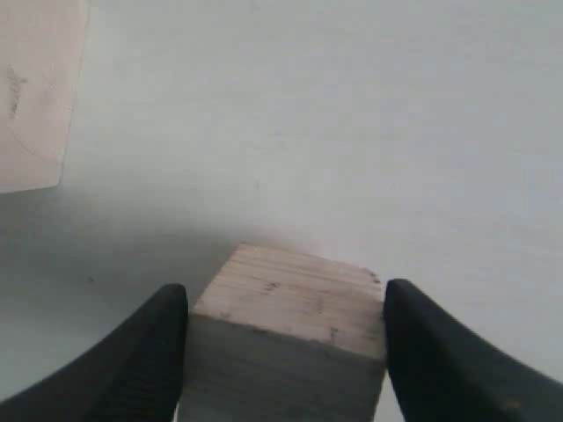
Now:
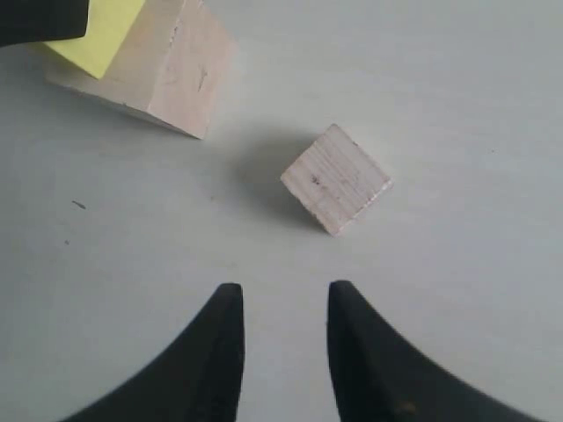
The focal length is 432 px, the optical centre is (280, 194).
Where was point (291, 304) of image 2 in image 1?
out of view
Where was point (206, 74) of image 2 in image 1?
[22, 80]
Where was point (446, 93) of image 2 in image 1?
[484, 81]
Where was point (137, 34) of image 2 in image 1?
out of view
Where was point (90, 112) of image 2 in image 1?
out of view
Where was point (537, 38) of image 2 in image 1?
out of view
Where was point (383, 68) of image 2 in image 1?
[362, 36]
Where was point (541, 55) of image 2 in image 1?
out of view
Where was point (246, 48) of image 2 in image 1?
[108, 12]
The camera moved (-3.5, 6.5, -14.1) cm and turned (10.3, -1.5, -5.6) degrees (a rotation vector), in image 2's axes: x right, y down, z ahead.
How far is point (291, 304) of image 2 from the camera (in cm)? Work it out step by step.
Match in image 1: out of view, so can't triangulate
Estimated depth ≈ 31.4 cm
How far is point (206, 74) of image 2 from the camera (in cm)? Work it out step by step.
Match in image 1: (22, 80)
Lens distortion: small
With the camera's turn undone = (22, 80) rotated by (-10.3, 1.5, 5.6) degrees = (54, 138)
Disparity in x = 54 - 206 = -152 px
Pixels from centre = 54 - 280 = -226 px
Depth = (focal length * move right - pixels from centre * move ahead) / disparity = (432 * (-3.5) - (-226) * (-14.1)) / (-152) = (-1512 - 3186.6) / (-152) = -4698.6 / (-152) = 30.9 cm
